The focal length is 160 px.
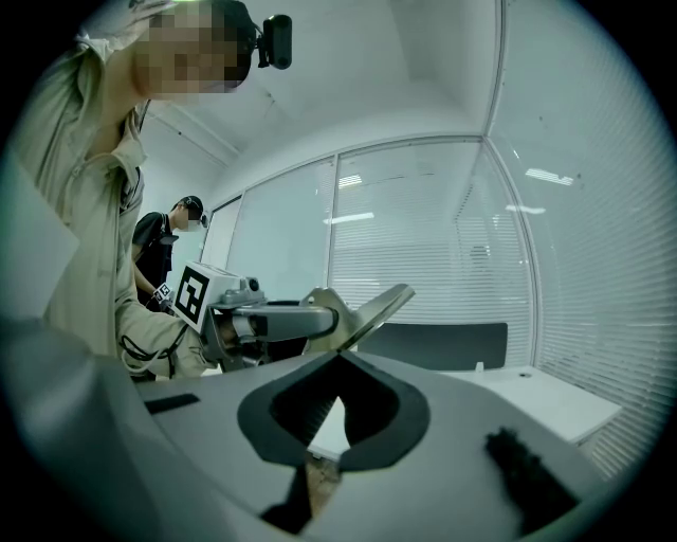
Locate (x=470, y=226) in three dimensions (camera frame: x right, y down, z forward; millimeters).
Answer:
(771, -257, 773)

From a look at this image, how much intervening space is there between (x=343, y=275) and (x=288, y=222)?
0.669m

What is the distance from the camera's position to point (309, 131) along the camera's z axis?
1490 mm

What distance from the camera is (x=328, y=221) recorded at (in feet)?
3.611

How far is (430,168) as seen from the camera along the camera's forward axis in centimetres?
92.8

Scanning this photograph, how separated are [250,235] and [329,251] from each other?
2.933 feet

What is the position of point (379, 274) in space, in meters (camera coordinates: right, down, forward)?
(0.228, 0.030, 0.899)

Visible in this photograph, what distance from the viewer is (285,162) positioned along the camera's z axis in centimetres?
147.7

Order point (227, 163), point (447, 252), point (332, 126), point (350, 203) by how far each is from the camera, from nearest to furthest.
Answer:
1. point (447, 252)
2. point (350, 203)
3. point (332, 126)
4. point (227, 163)

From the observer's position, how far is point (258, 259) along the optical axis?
1.281 metres

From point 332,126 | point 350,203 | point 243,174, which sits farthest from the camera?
point 243,174

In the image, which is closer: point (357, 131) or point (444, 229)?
point (444, 229)

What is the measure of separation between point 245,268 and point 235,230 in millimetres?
539

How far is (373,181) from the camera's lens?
3.453 ft

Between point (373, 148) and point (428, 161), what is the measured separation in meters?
0.461

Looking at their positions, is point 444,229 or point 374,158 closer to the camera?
point 444,229

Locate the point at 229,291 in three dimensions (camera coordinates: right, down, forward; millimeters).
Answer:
(-123, 25, 156)

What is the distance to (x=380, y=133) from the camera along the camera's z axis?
113.2cm

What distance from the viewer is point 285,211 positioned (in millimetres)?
1294

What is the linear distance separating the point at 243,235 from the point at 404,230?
145.2cm

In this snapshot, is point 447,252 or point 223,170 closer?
point 447,252

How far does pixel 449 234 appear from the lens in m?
0.807

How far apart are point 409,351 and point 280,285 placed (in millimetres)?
942
